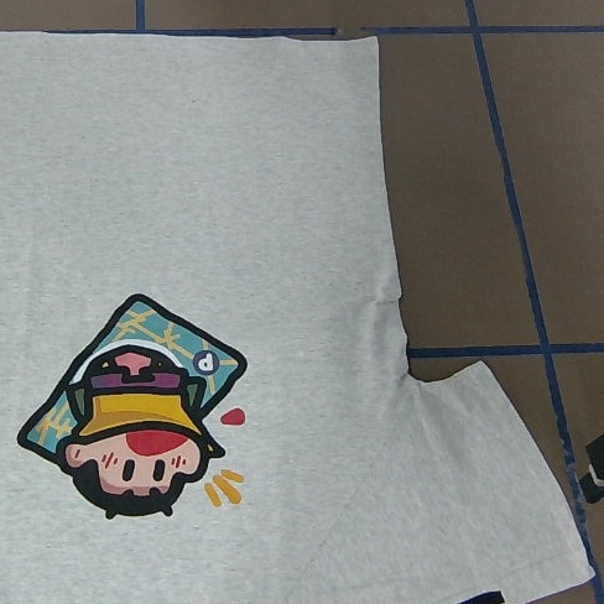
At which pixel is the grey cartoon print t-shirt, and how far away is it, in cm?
(141, 401), 81.1 cm
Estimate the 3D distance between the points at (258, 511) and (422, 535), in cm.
15.1
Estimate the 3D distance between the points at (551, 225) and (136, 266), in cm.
44.6
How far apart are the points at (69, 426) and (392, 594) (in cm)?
32.6
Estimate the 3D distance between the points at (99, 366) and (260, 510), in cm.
20.2
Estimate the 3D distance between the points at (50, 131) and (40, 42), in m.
0.119
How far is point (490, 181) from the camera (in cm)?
93.5
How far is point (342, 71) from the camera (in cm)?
98.4
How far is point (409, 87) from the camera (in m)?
0.982
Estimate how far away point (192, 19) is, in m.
1.013
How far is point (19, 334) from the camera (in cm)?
83.2
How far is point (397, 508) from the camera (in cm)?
78.2
